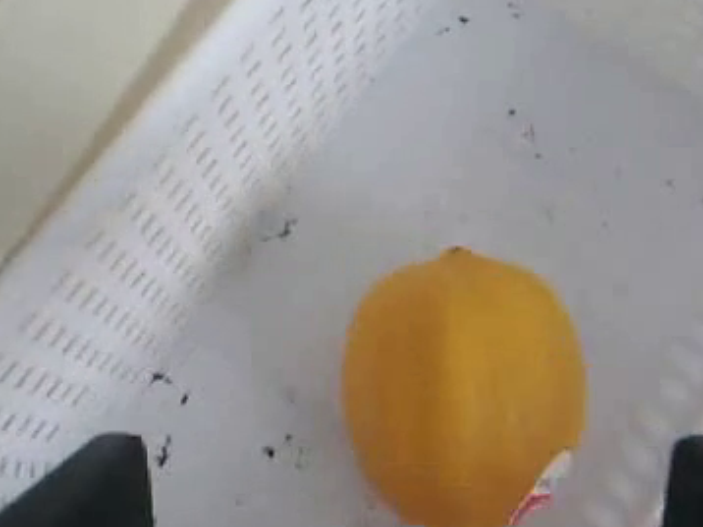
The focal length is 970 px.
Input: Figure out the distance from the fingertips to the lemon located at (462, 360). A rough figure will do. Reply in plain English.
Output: It measures 10 centimeters.
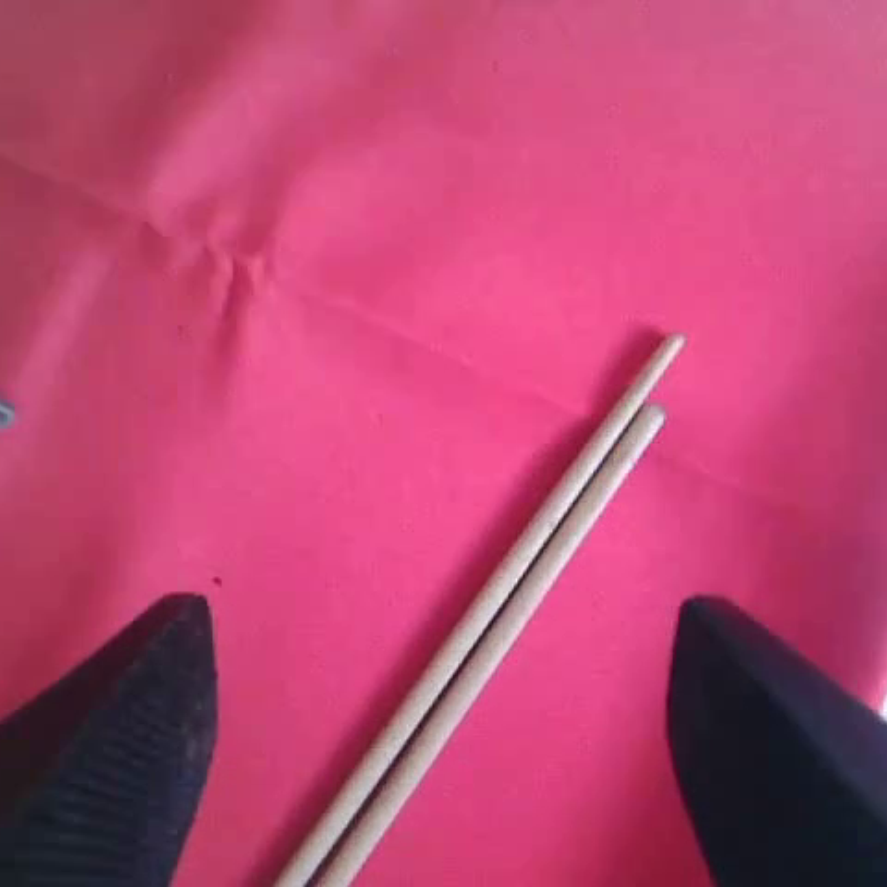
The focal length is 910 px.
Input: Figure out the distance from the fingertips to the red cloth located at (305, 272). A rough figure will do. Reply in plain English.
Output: It measures 15 centimeters.
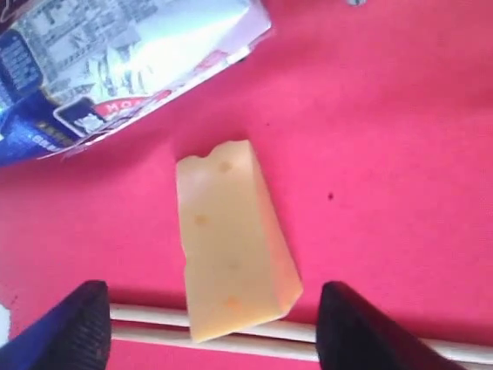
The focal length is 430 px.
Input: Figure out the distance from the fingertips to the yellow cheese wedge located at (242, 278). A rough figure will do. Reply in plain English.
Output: It measures 3 centimeters.
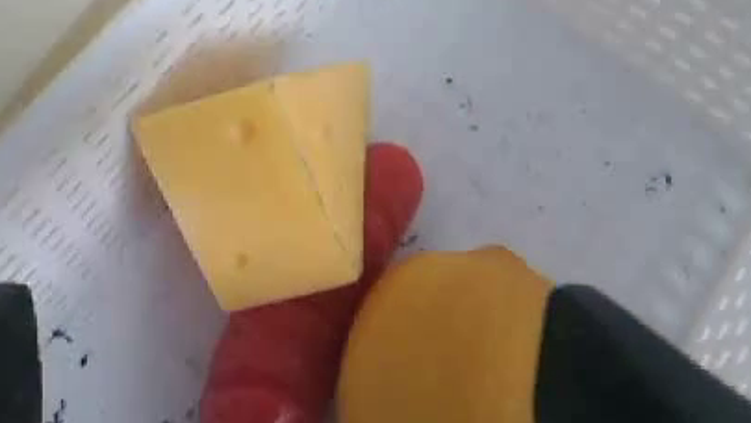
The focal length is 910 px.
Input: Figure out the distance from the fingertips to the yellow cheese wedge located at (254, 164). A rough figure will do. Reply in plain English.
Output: It measures 7 centimeters.
